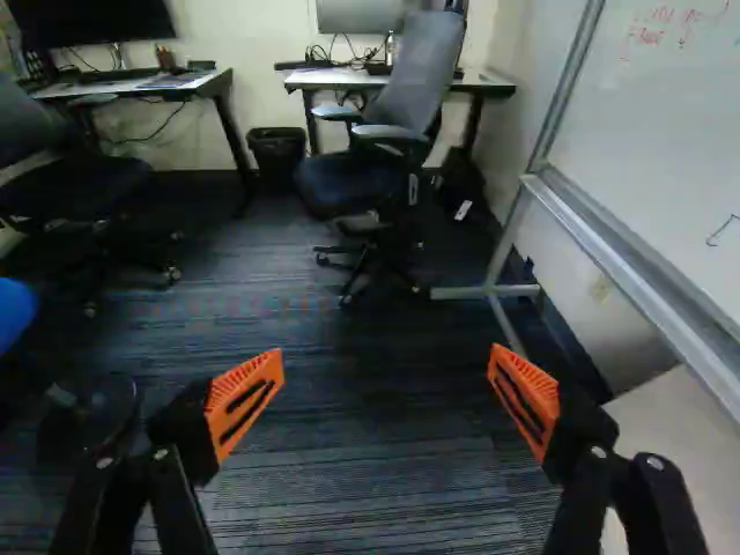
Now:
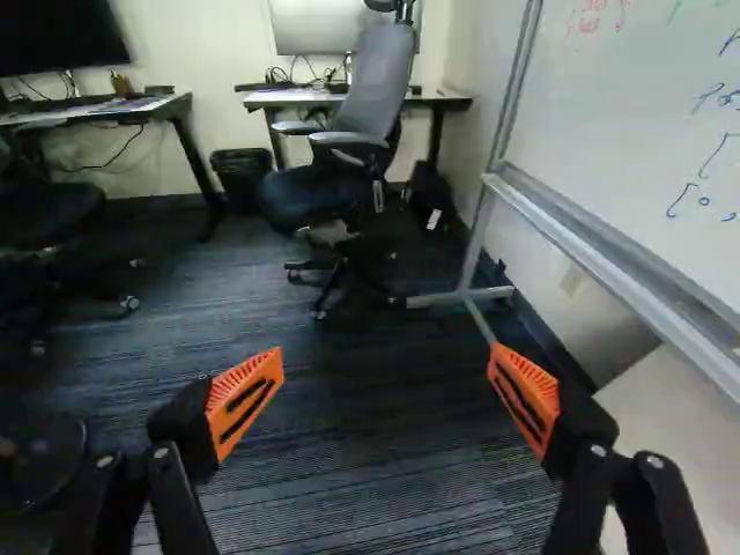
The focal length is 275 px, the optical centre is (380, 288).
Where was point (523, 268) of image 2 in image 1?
[551, 269]
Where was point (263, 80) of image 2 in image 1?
[302, 58]
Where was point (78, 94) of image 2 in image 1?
[124, 66]
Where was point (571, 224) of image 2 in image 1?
[608, 237]
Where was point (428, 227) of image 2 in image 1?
[456, 217]
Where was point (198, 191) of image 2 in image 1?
[234, 167]
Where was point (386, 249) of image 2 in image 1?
[414, 238]
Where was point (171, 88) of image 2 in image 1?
[213, 63]
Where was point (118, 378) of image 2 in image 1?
[163, 343]
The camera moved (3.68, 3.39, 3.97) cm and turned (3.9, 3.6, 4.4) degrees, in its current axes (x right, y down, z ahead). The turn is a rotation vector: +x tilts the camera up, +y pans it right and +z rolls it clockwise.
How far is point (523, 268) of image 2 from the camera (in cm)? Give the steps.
In image 1: (551, 269)
Lens distortion: small
Corrected for the turn = (551, 269) rotated by (-3.9, -3.6, -4.4) degrees = (526, 276)
Shift in y = 276 - 268 = 8 px, too small to triangulate
Depth ≈ 126.3 cm
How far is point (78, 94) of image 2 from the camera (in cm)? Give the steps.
In image 1: (124, 66)
Lens distortion: too large to triangulate
Depth ≈ 153.5 cm
